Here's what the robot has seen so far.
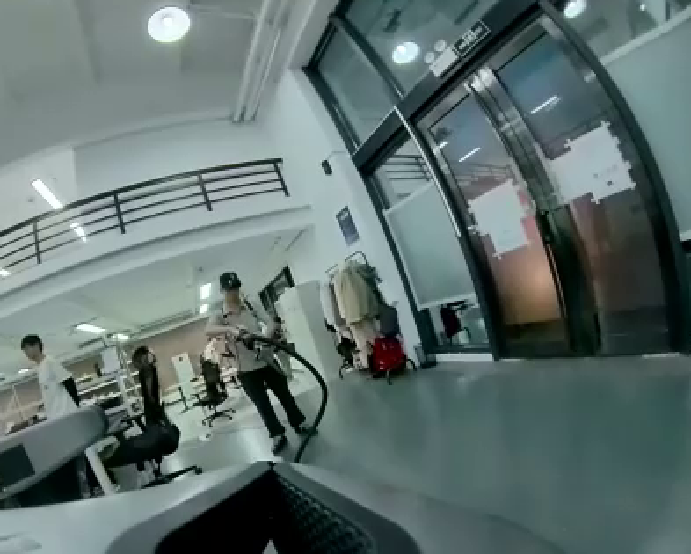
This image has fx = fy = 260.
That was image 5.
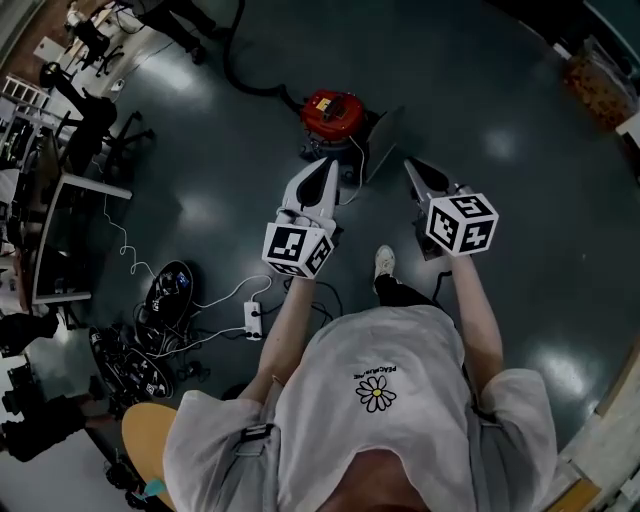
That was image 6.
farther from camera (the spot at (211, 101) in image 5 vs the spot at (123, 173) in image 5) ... the spot at (211, 101) in image 5
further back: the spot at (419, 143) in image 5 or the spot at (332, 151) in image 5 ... the spot at (332, 151) in image 5
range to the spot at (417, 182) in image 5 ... 2.84 m
